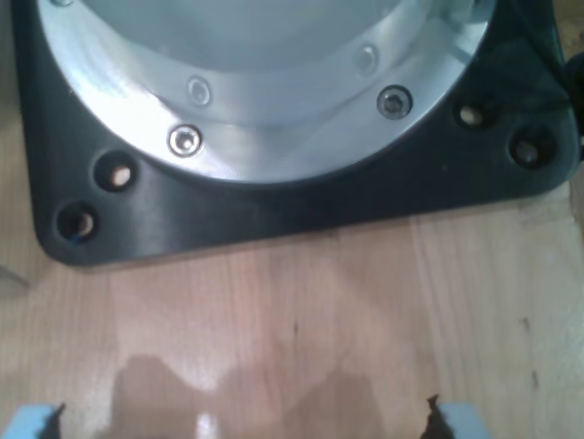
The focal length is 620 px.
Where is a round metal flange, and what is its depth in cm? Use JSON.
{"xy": [282, 82], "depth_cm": 10.9}
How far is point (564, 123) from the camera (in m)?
0.161
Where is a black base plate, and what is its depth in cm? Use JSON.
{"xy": [446, 164], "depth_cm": 16.1}
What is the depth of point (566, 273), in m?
0.162
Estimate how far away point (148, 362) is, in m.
0.172
